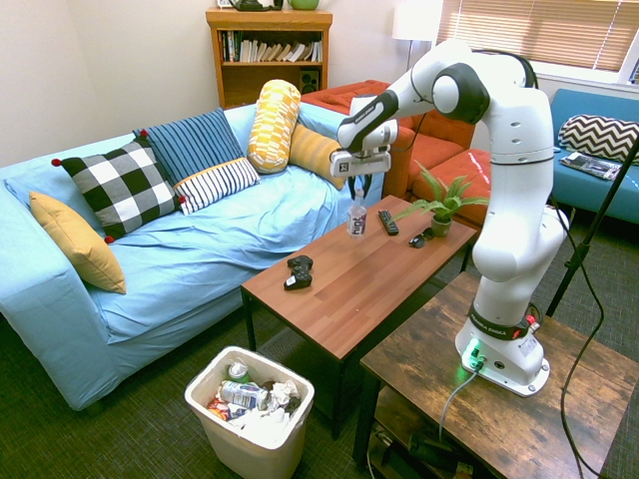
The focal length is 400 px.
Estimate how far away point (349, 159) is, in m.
1.25
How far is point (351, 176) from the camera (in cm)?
129.2
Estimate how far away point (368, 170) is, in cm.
128.7
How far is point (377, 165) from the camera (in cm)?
128.5
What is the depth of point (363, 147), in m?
1.09
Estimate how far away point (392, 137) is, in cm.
111.7
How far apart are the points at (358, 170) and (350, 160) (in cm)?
4.6
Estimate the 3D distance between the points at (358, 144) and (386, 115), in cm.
14.0
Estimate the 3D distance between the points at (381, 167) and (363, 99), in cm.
24.5
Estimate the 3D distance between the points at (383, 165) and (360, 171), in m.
0.08
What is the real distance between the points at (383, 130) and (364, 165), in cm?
19.5
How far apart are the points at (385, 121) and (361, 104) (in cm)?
19.4
